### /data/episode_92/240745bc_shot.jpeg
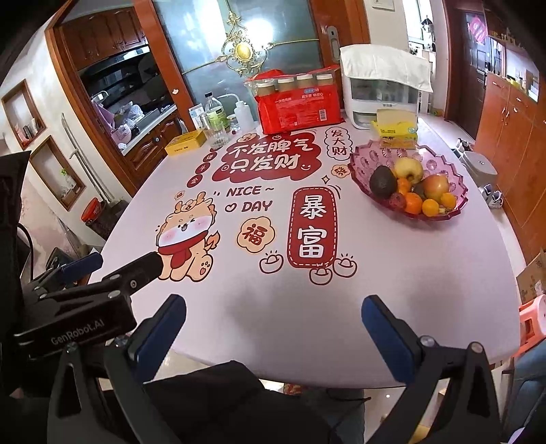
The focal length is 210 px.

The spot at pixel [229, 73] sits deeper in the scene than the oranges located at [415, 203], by 35 centimeters.
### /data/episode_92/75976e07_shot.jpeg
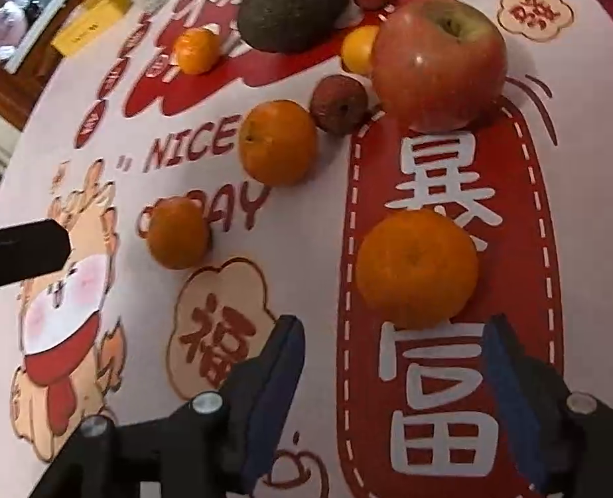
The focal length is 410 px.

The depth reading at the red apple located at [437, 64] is 15 centimeters.
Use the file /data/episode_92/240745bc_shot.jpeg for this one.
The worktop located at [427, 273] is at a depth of 29 centimeters.
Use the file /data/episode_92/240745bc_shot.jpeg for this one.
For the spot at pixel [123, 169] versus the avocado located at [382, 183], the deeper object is the spot at pixel [123, 169].
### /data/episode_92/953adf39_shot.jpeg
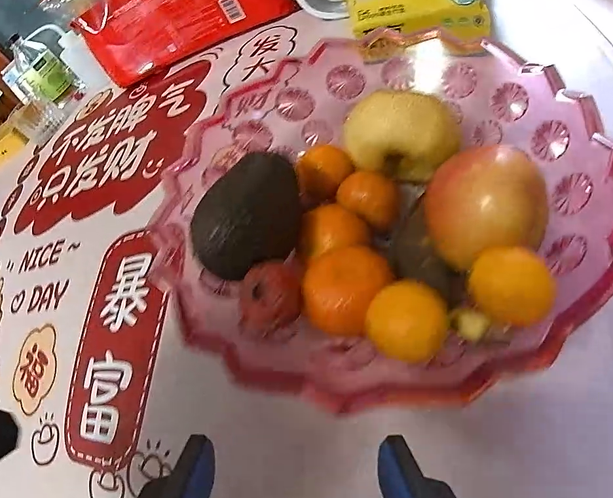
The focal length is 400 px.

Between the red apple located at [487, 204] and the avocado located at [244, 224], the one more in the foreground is the red apple.
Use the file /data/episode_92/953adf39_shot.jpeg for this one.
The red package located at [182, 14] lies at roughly 47 centimeters from the camera.
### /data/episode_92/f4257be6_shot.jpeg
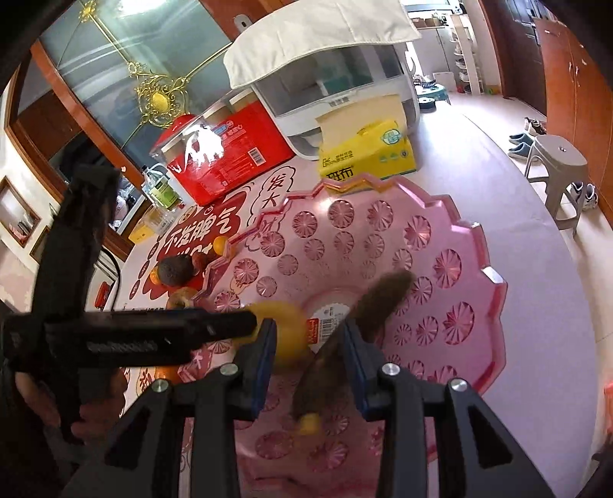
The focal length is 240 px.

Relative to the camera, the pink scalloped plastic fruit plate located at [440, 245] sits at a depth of 16 centimeters.
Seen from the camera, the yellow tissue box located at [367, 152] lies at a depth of 27 centimeters.
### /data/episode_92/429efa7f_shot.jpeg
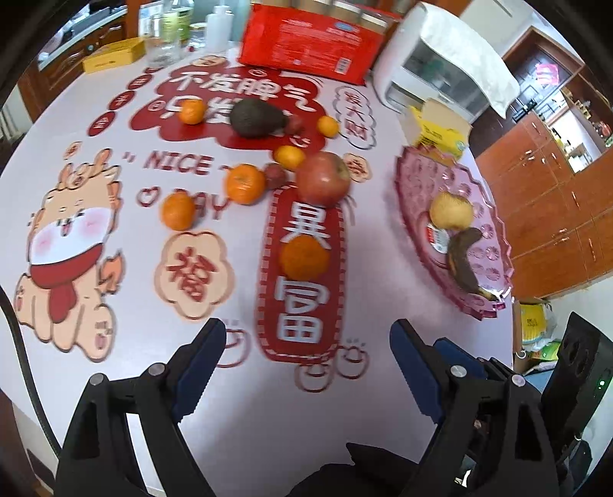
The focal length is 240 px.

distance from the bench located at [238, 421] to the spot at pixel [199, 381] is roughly 15 centimeters
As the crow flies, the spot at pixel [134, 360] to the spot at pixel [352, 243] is 28 centimeters.
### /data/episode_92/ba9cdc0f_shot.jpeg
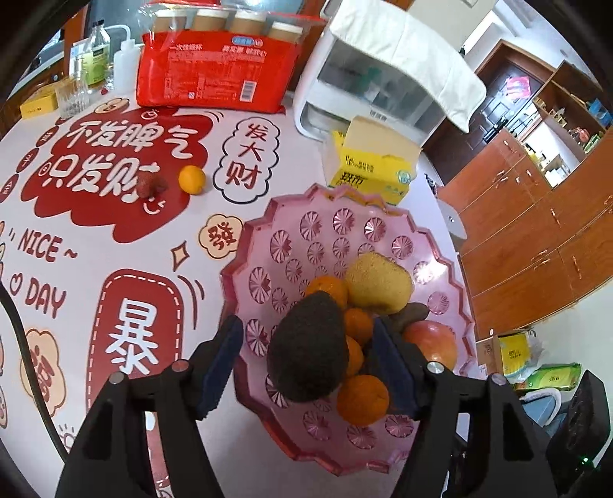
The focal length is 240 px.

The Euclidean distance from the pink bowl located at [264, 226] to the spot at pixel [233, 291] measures 6 centimeters.
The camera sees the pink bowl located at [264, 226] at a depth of 19 centimeters.
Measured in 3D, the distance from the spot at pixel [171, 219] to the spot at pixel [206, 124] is 20 centimeters.
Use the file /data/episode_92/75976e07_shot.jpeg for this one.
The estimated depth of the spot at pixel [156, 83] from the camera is 35 centimeters.
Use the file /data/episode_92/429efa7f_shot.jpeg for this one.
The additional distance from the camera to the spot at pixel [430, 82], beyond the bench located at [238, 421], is 16 centimeters.
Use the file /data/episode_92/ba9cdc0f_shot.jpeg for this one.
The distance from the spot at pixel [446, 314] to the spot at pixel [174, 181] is 37 centimeters.
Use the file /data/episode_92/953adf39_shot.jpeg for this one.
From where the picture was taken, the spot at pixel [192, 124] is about 41 centimeters away.
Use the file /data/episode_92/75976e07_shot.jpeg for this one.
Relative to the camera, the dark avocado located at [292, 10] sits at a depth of 23 centimeters.
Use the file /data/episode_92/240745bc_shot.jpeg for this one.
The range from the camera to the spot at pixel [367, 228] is 37 centimeters.
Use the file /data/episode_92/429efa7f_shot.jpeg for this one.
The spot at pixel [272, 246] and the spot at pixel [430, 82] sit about 48 centimeters from each other.
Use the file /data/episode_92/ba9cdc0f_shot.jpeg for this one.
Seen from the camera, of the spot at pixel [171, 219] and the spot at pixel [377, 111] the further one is the spot at pixel [377, 111].
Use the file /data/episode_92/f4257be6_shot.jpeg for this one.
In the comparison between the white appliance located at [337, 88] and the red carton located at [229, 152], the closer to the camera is the white appliance.
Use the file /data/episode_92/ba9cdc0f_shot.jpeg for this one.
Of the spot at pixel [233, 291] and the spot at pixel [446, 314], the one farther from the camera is the spot at pixel [446, 314].
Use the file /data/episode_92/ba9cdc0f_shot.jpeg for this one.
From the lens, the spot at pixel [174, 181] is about 25 centimeters away.
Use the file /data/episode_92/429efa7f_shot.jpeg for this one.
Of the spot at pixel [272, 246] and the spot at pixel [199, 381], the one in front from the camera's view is the spot at pixel [199, 381].
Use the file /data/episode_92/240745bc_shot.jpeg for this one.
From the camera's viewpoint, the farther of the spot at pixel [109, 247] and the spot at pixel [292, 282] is the spot at pixel [109, 247].
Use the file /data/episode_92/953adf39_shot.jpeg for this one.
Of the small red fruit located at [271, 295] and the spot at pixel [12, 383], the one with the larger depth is the spot at pixel [12, 383].
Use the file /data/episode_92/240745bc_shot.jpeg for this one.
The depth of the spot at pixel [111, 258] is 50 centimeters.
